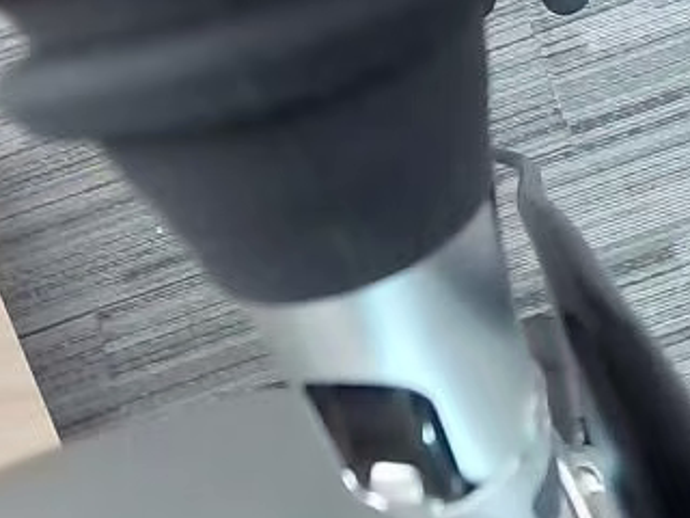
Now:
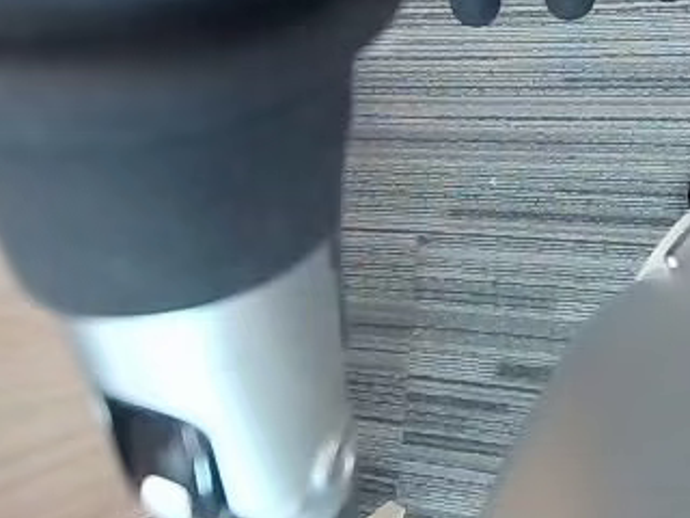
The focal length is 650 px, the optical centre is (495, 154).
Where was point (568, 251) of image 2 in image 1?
hidden
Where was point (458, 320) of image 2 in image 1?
[163, 379]
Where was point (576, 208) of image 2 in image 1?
hidden
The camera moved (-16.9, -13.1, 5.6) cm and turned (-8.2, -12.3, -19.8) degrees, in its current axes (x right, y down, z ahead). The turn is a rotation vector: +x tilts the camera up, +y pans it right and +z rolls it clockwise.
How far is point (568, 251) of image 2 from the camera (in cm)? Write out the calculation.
Match in image 1: hidden, so can't triangulate
Estimated depth ≈ 58.6 cm
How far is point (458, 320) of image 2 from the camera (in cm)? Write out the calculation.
Match in image 1: (163, 379)
Lens distortion: small
Without the rotation = (163, 379) rotated by (8.2, 12.3, 19.8) degrees = (294, 178)
Disparity in x = 294 - 458 = -164 px
Pixels from centre = 294 - 495 = -201 px
Depth = (focal length · move right - pixels from centre · move ahead) / disparity = (650 · (-16.9) - (-201) · 5.6) / (-164) = (-10985 - (-1125.6)) / (-164) = -9859.4 / (-164) = 60.1 cm
